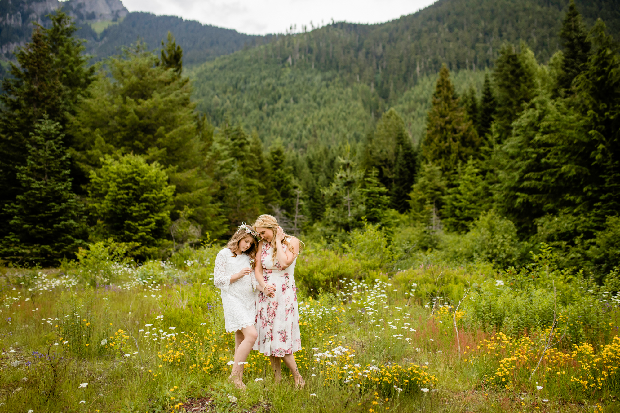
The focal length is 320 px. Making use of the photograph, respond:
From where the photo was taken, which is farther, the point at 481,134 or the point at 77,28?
the point at 481,134

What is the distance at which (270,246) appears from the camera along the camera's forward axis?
143 inches

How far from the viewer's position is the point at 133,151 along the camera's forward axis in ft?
54.6

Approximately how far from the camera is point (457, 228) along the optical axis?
22.2 meters

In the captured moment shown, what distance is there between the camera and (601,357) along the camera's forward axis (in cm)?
393

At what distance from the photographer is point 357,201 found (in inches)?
618

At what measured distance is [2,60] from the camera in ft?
254

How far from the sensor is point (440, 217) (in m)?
24.5

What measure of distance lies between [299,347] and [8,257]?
1612 centimetres

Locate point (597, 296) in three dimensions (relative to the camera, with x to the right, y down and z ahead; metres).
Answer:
(5.85, 1.84, 6.42)

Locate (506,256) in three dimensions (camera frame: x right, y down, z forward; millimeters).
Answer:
(6971, 1780, 11188)

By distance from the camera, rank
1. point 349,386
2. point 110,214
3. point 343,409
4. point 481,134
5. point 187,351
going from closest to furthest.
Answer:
point 343,409 < point 349,386 < point 187,351 < point 110,214 < point 481,134

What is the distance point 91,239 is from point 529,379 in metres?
15.9

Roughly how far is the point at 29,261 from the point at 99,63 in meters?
13.6

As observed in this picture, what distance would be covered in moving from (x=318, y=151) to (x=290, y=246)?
58.3 meters

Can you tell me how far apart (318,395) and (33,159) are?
18.1m

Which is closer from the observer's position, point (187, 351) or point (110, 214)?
point (187, 351)

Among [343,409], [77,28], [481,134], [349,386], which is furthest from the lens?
[481,134]

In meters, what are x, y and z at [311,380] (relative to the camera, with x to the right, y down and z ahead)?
(0.02, 1.92, 3.49)

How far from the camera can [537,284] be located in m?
7.49

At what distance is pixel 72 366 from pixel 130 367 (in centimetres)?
71

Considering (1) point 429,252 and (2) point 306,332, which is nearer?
(2) point 306,332

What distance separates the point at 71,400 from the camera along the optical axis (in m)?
3.17
